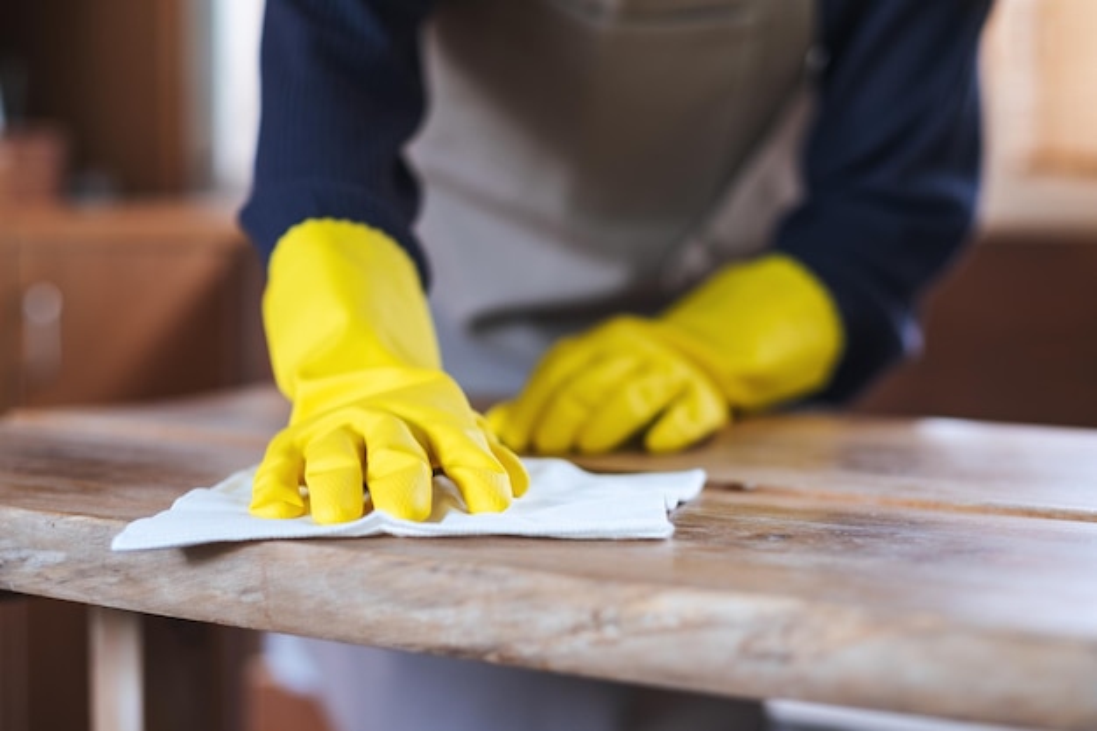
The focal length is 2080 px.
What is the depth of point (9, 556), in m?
0.917
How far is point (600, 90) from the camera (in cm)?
133.1
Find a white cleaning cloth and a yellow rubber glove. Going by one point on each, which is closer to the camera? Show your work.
White cleaning cloth: at (526, 518), depth ≈ 89.5 cm
Yellow rubber glove: at (680, 363), depth ≈ 116.8 cm
Depths: 89.5 < 116.8
Closer to the camera: white cleaning cloth
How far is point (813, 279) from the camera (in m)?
1.288
